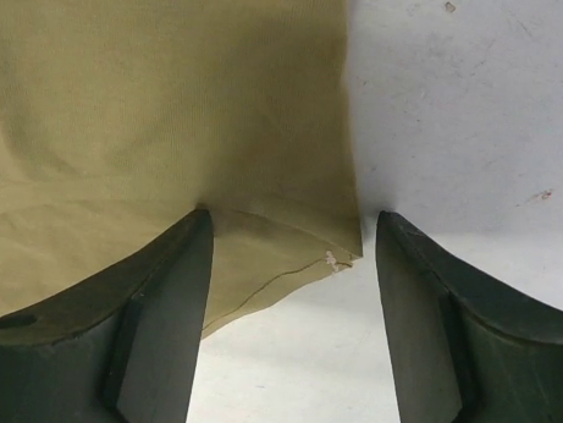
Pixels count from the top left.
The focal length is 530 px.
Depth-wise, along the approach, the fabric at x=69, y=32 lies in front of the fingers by 1 cm.
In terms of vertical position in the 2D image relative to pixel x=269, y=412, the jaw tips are further up.
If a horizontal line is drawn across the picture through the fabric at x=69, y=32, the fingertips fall below it.
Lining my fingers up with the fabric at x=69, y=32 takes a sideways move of 5 cm to the left.
